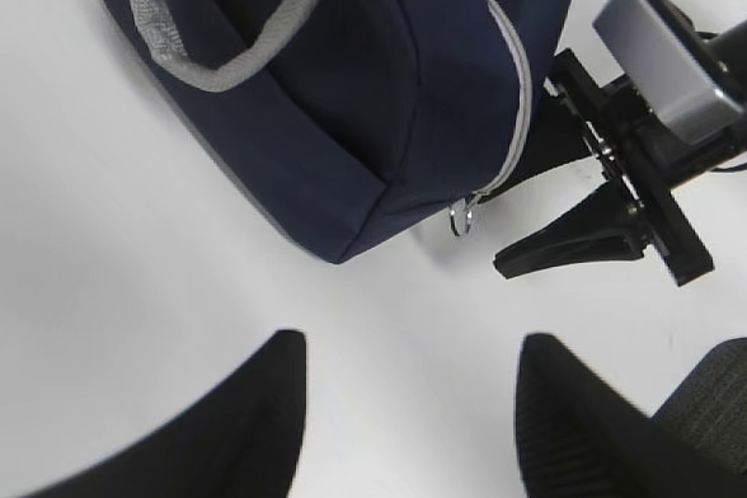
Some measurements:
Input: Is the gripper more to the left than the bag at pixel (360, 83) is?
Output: no
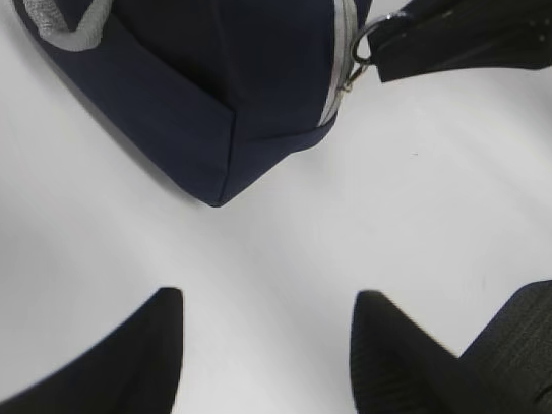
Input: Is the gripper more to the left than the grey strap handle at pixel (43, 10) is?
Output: no
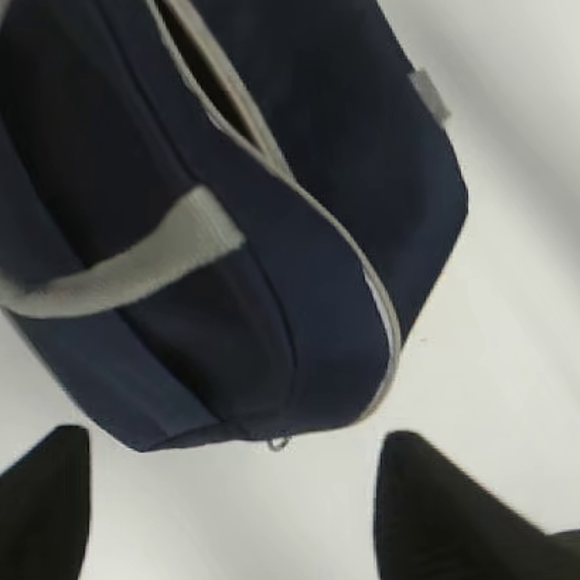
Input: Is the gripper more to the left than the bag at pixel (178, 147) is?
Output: no
